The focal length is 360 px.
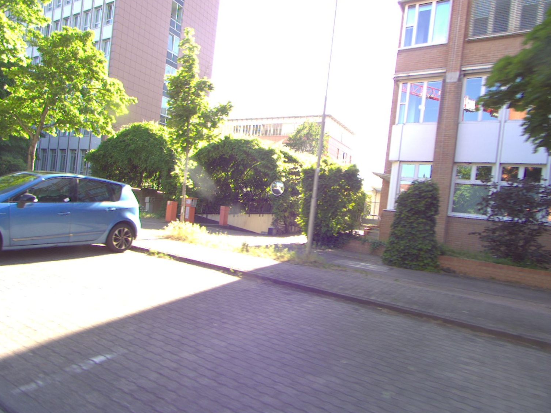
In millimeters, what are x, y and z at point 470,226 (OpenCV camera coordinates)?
(7871, 770, 14456)

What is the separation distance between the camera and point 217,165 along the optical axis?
24.4 m

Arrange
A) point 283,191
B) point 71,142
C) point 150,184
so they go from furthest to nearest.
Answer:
point 71,142, point 150,184, point 283,191

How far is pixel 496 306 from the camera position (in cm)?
620

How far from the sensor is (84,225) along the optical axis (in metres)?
7.38

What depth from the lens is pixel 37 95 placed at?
16.6 metres

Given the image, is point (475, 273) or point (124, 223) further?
point (475, 273)

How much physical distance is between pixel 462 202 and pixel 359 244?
198 inches

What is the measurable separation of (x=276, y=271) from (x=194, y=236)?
423 cm

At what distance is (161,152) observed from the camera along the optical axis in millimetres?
23659

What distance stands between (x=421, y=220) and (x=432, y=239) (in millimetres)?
599

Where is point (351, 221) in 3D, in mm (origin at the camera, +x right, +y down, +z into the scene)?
(3042, 600, 14402)

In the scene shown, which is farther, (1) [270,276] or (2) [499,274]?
(2) [499,274]

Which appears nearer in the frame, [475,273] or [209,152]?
[475,273]

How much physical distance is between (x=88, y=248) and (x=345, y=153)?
52.9m

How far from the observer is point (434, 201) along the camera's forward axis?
33.7 feet

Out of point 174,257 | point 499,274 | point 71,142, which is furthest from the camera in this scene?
point 71,142

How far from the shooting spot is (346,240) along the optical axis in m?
13.9

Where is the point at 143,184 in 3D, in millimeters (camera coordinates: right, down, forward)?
(-12313, -1988, 33648)

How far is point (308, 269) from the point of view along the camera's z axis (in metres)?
8.04

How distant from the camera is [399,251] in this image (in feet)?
34.2

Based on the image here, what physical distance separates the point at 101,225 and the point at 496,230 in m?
12.2

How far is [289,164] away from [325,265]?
12.6 m
